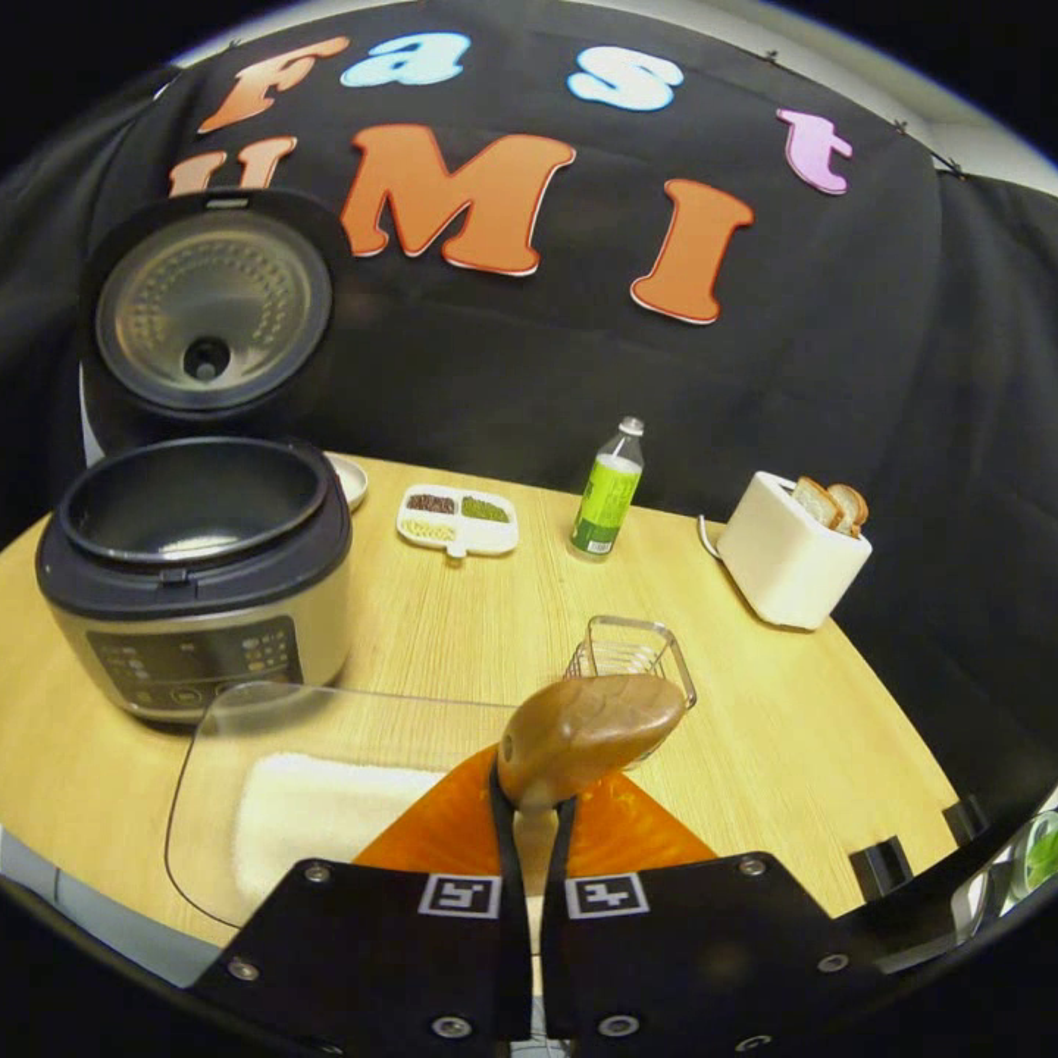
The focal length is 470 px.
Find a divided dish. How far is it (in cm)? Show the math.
Location: (456, 519)
Edge pixels: (396, 514), (518, 531)
Span in the image = sqrt((518 - 396)^2 + (531 - 514)^2) = 123 px
Real span ≈ 17.2 cm
Depth = focal length * real span / span in the image = 470 * 17.2 / 123 = 65.7 cm
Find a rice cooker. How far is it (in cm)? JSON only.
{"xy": [193, 581], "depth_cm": 21.0}
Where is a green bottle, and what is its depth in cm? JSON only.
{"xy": [607, 506], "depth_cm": 60.1}
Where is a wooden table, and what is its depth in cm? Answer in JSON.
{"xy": [758, 735], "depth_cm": 38.3}
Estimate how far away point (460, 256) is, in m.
0.62
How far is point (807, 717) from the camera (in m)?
0.41
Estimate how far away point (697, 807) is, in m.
0.30
